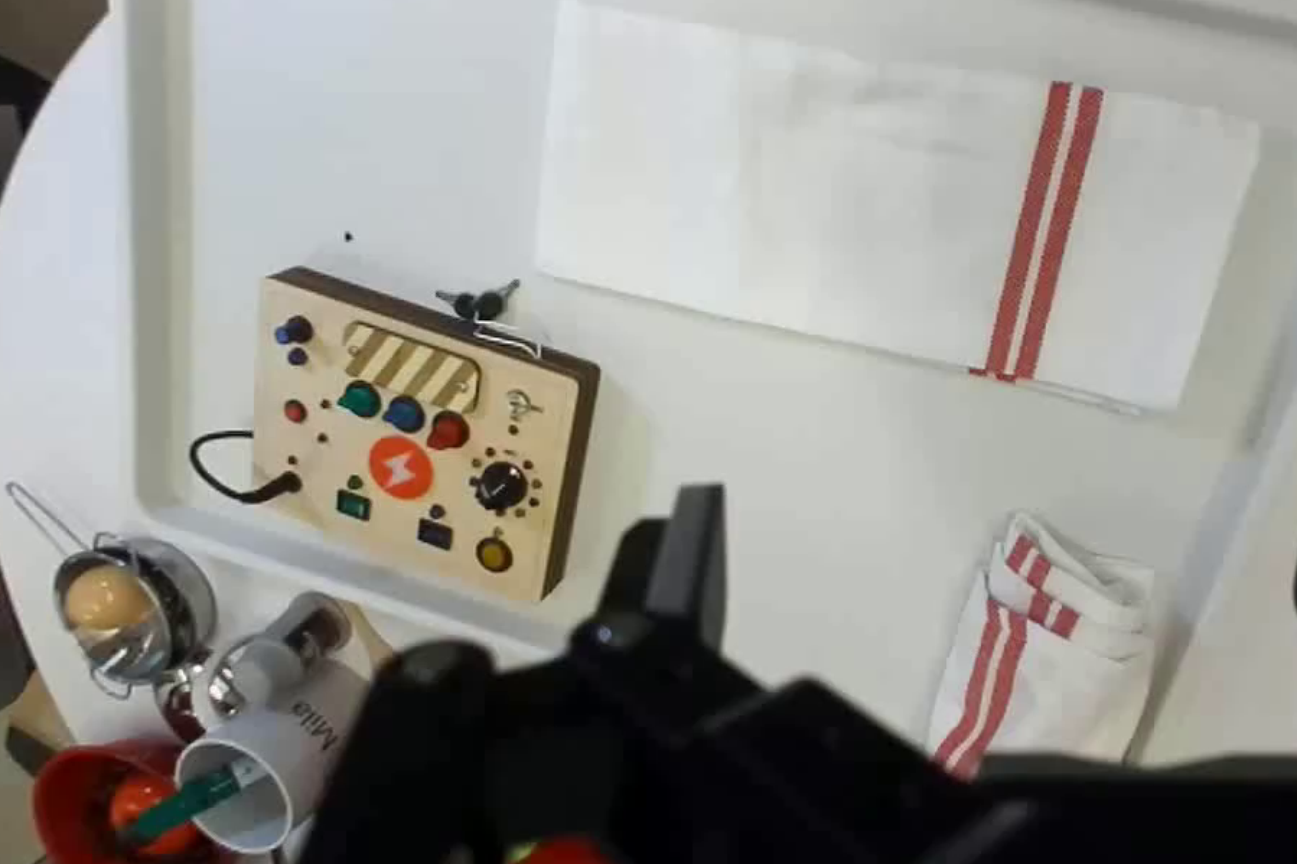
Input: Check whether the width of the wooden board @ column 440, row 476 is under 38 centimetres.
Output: yes
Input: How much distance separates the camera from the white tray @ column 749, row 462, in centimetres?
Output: 59.2 centimetres
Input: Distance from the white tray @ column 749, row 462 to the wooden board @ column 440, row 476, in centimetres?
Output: 17.7 centimetres
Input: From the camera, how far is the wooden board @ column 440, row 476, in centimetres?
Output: 60.2 centimetres
